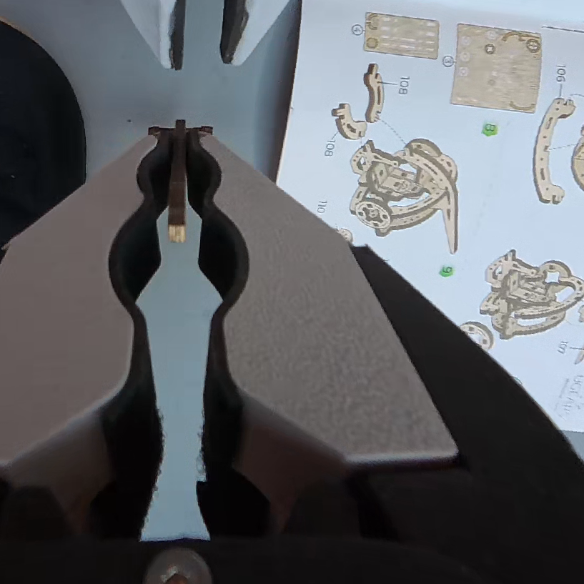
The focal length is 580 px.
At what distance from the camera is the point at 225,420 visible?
0.248 feet

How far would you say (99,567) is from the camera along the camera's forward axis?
0.06 metres

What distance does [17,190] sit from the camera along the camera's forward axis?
16.7 cm

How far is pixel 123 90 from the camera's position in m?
0.17

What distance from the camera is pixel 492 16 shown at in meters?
0.19

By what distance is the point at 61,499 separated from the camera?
0.07 m

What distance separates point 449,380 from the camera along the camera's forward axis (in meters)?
0.08
